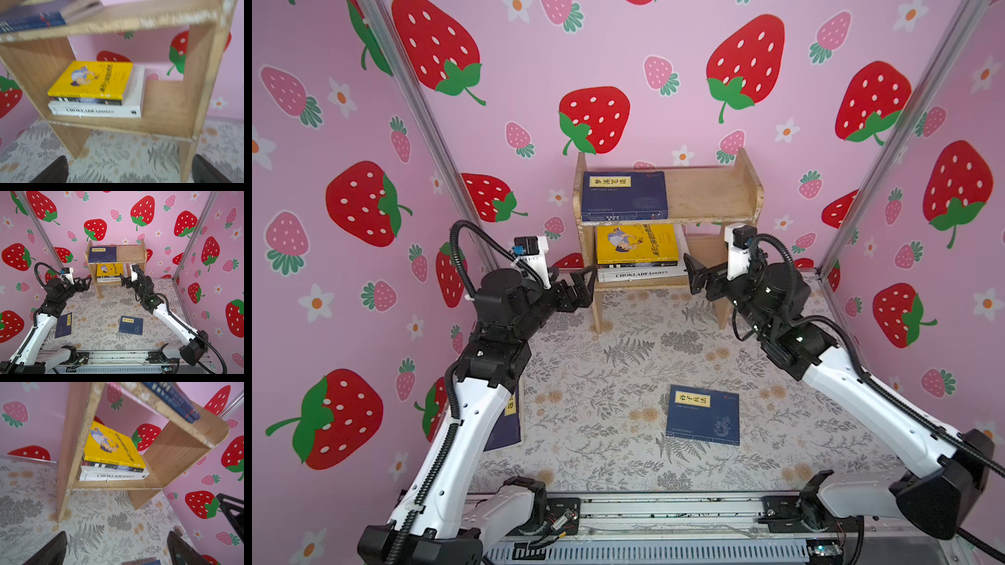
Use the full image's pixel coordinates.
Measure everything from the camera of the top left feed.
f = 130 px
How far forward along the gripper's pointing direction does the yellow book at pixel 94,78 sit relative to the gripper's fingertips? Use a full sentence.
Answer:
For the fingertips to be even with the yellow book at pixel 94,78, the arm must advance 27.8 centimeters.
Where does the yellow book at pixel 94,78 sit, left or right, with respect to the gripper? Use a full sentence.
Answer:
In the photo, the yellow book at pixel 94,78 is found to the left of the gripper.
